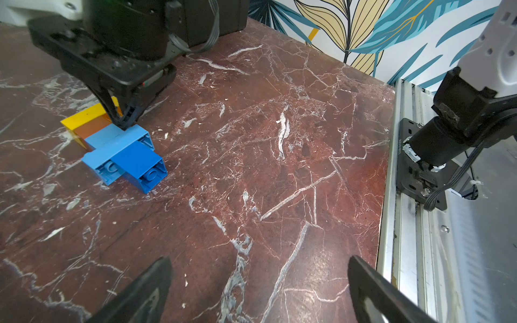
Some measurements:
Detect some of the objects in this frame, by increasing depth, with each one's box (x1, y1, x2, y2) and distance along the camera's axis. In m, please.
- blue toy brick: [111, 141, 167, 194]; 0.188 m
- light blue toy brick: [82, 124, 154, 185]; 0.197 m
- yellow toy brick: [61, 96, 120, 149]; 0.201 m
- orange toy brick: [74, 114, 112, 151]; 0.203 m

